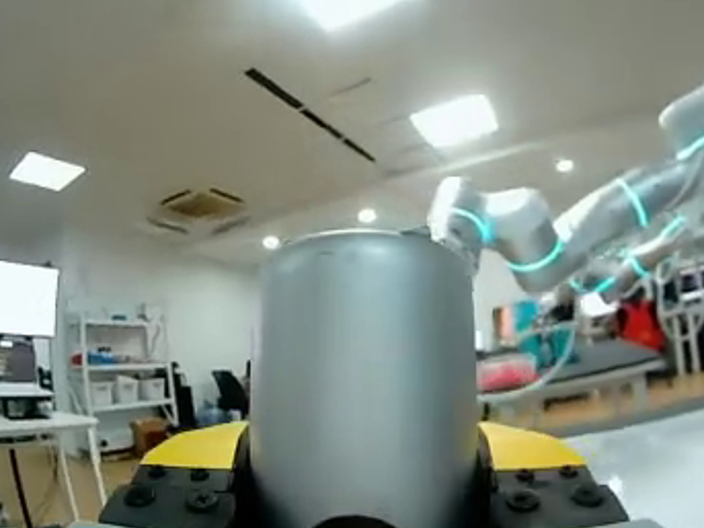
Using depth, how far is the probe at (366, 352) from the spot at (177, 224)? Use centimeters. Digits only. 513.5
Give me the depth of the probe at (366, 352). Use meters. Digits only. 0.079
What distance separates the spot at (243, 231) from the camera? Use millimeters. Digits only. 5156
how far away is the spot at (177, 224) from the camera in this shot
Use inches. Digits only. 187.8
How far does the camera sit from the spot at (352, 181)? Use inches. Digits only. 168.8
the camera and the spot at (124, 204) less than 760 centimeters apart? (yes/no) yes
